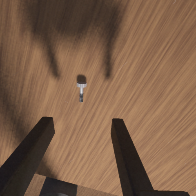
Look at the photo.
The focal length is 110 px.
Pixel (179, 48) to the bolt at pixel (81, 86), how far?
They're about 6 inches apart.
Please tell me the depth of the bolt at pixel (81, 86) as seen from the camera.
Looks like 6 inches.
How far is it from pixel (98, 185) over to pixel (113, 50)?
Best guess: 12 inches.
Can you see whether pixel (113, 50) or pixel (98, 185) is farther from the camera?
It's pixel (98, 185).
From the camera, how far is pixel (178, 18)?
5 inches from the camera.
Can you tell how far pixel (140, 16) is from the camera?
Looks like 5 inches.
